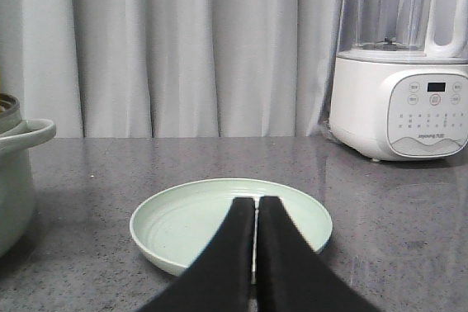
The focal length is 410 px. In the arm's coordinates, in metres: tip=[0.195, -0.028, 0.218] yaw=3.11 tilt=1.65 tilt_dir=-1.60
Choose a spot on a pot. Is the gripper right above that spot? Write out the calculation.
Pot: pixel (11, 178)
Spot straight below the gripper: below the image
Offset right in the image ≈ -0.209 m
Offset up in the image ≈ 0.223 m
Image right, in the arm's axes = (cos(yaw), sin(yaw)) = (cos(3.11), sin(3.11)) = (-1.000, 0.032)
Image up, in the arm's axes = (-sin(yaw), cos(yaw)) = (-0.032, -1.000)
Move = offset right · image right + offset up · image up = -0.209 · (-1.000, 0.032) + 0.223 · (-0.032, -1.000) = (0.202, -0.230) m
New position = tip + move = (0.195, -0.028) + (0.202, -0.230) = (0.397, -0.258) m
Length of the move = √(0.202² + (-0.230)²) = 0.306 m
Lined up (within 0.02 m)? 0.306 ≥ 0.02, so no
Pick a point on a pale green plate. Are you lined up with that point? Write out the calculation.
Pale green plate: pixel (198, 218)
Spot straight below the gripper: below the image
Offset right in the image ≈ -0.060 m
Offset up in the image ≈ 0.301 m
Image right, in the arm's axes = (cos(yaw), sin(yaw)) = (cos(3.11), sin(3.11)) = (-1.000, 0.032)
Image up, in the arm's axes = (-sin(yaw), cos(yaw)) = (-0.032, -1.000)
Move = offset right · image right + offset up · image up = -0.060 · (-1.000, 0.032) + 0.301 · (-0.032, -1.000) = (0.050, -0.303) m
New position = tip + move = (0.195, -0.028) + (0.050, -0.303) = (0.245, -0.331) m
Length of the move = √(0.050² + (-0.303)²) = 0.307 m
Lined up (within 0.02 m)? 0.307 ≥ 0.02, so no
